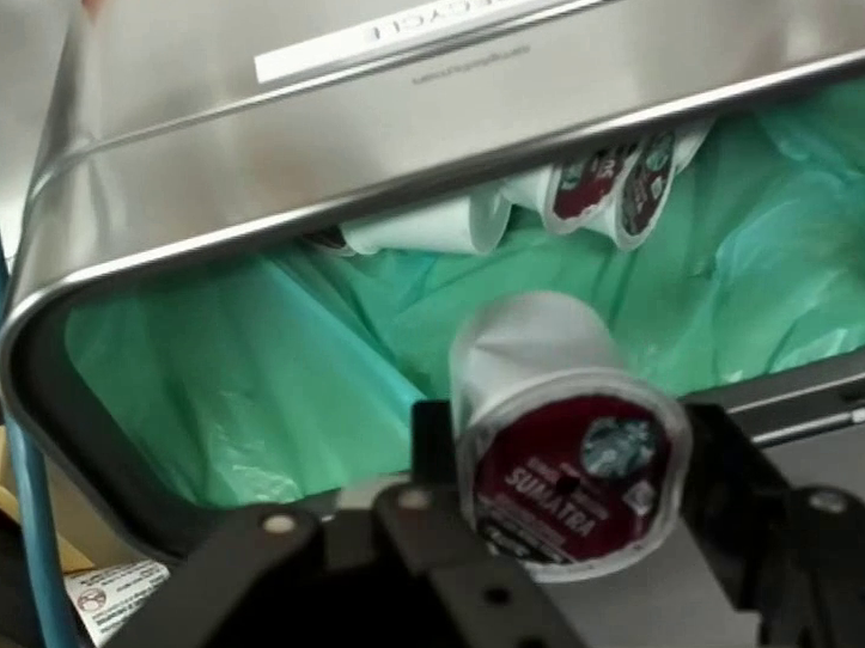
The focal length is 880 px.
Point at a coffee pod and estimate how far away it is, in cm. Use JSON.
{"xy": [572, 439], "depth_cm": 14.8}
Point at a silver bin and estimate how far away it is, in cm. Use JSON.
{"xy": [337, 140], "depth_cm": 18.5}
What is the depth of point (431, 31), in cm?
20.3
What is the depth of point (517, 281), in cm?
29.7
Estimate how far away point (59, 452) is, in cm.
20.9
